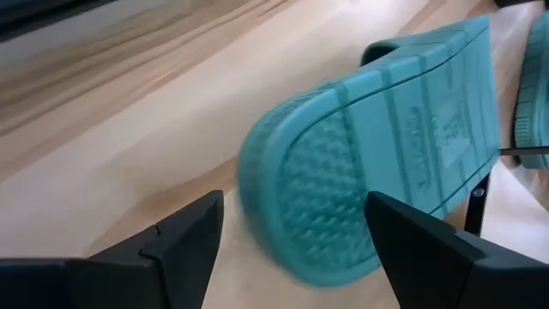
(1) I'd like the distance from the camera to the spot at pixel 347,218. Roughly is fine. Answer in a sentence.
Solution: In this image, the depth of the spot at pixel 347,218 is roughly 4 inches.
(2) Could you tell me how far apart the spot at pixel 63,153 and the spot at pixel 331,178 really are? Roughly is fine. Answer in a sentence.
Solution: Between the spot at pixel 63,153 and the spot at pixel 331,178, the distance is 4 inches.
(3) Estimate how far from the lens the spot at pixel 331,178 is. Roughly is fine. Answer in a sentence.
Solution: The spot at pixel 331,178 sits 4 inches from the camera.
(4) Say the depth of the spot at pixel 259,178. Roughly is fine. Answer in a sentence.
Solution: The range from the camera to the spot at pixel 259,178 is 3 inches.
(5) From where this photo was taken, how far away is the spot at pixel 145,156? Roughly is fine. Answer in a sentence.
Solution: The z-distance from the camera to the spot at pixel 145,156 is 5 inches.
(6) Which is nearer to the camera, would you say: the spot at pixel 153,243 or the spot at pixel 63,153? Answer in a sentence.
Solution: From the camera's viewpoint, the closer of the spot at pixel 153,243 and the spot at pixel 63,153 is the spot at pixel 153,243.
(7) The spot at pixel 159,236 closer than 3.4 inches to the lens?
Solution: Yes.
